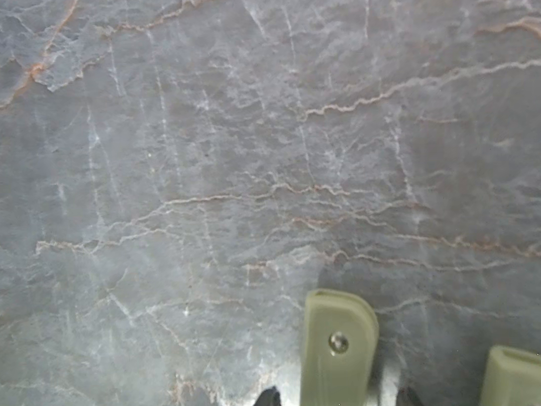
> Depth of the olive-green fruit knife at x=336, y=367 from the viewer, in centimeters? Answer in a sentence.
The depth is 9.8 cm.
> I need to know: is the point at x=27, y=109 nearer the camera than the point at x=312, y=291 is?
No.
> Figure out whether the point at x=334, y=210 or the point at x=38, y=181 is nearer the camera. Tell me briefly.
The point at x=334, y=210.
